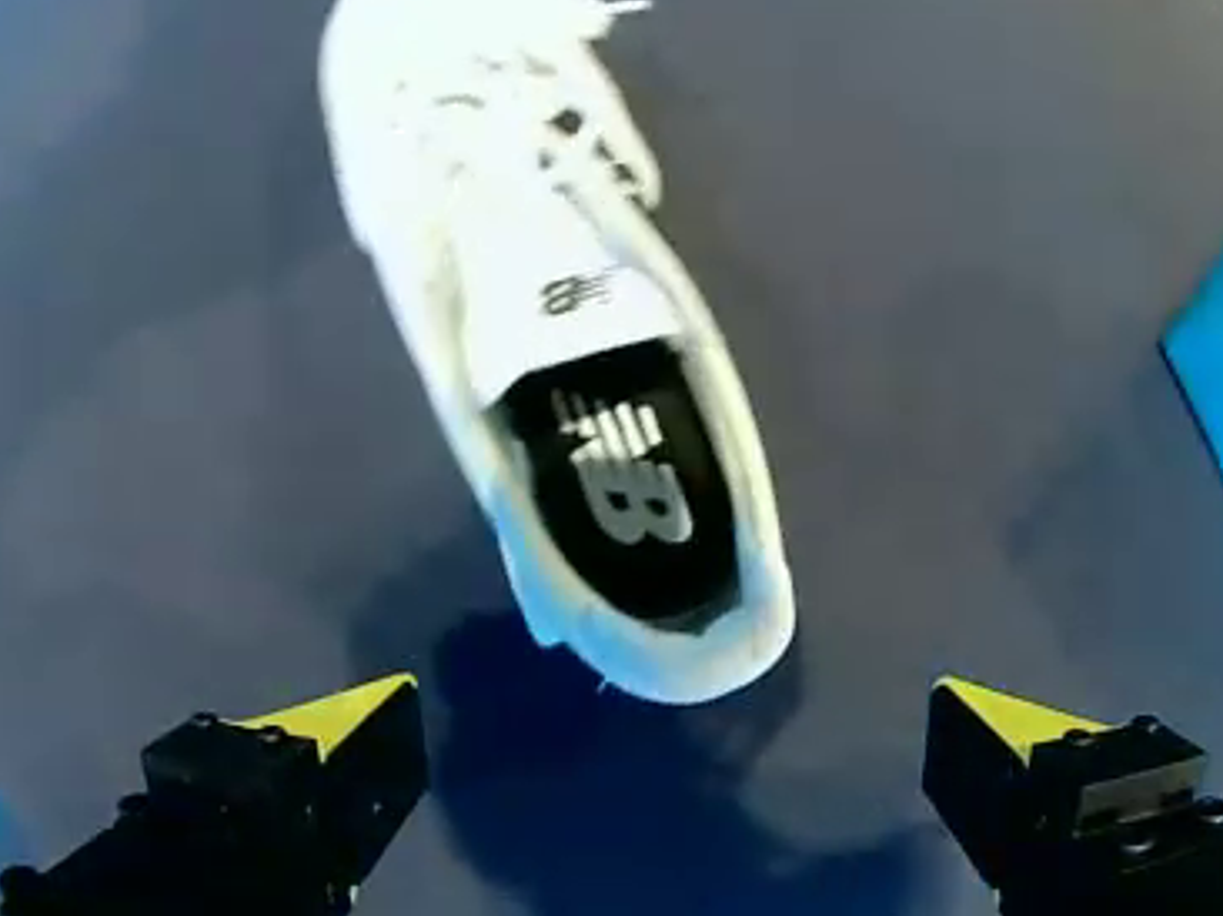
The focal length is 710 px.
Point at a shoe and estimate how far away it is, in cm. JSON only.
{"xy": [549, 329], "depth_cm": 15.7}
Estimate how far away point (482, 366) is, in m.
0.16
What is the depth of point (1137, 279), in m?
0.30
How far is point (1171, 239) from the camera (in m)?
0.31
